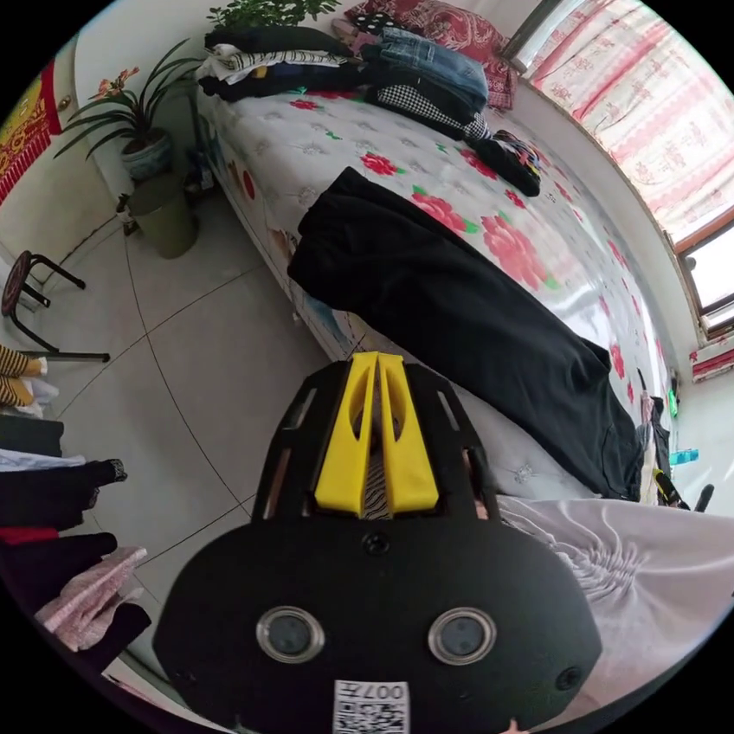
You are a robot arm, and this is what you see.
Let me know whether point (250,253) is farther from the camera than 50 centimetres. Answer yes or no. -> Yes.
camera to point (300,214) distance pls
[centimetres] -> 36.6
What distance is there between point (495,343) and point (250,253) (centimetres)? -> 131.4
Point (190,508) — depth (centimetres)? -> 84.4
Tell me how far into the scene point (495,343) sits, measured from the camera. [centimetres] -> 33.9
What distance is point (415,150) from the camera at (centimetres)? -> 46.5
